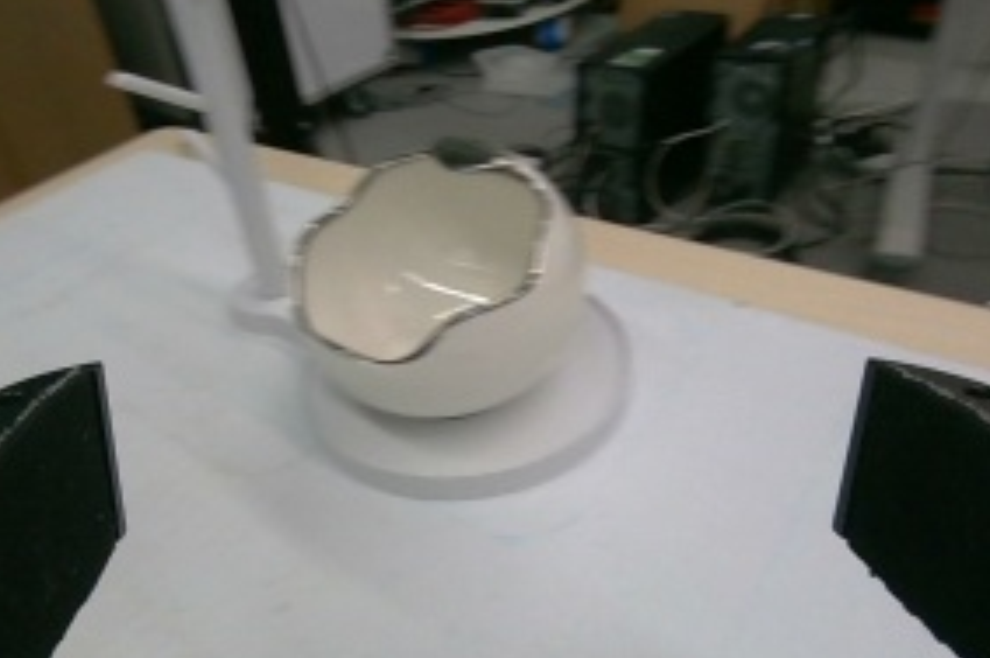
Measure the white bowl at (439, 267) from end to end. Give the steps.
Physical size: about 13.1 cm
Edges: (295, 285), (582, 285)
Apparent size = 582 - 295 = 287 px
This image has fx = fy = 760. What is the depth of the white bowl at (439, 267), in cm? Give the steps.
Distance from the camera = focal length * physical size / apparent size = 760 * 13.1 / 287 = 34.7 cm
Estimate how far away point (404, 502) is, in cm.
34.0
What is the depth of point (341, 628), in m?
0.294
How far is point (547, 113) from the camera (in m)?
2.394
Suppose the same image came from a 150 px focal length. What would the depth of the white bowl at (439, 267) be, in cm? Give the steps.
Distance from the camera = focal length * physical size / apparent size = 150 * 13.1 / 287 = 6.8 cm
